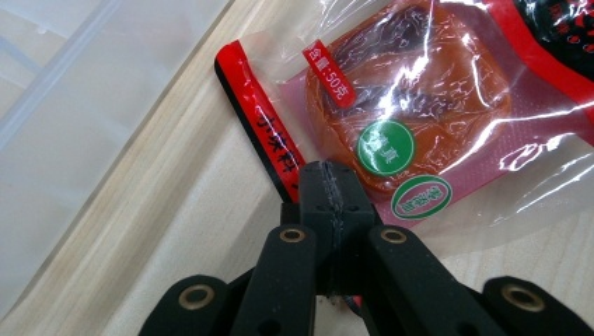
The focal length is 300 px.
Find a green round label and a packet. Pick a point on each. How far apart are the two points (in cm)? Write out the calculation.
Green round label: pixel (387, 139), depth: about 8.3 cm
Packet: pixel (429, 91), depth: about 8.2 cm
Gap across the image: about 1.7 cm
Depth gap = 8.3 - 8.2 = 0.1 cm
Straight-line distance = sqrt(gap across the image^2 + depth gap^2) = sqrt(1.7^2 + 0.1^2) = 1.7 cm
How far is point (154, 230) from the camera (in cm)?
11.1
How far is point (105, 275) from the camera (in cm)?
10.6
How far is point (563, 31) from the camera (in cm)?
8.1
